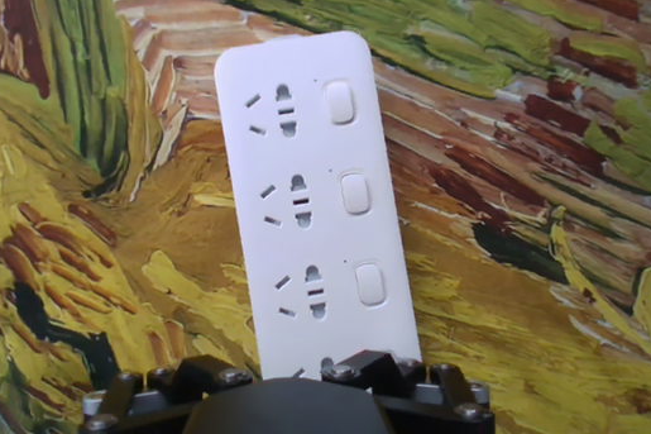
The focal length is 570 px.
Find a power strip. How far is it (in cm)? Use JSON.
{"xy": [297, 93], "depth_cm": 25.7}
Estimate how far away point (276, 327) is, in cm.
25.4
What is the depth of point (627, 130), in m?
0.298
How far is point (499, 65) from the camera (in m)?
0.294
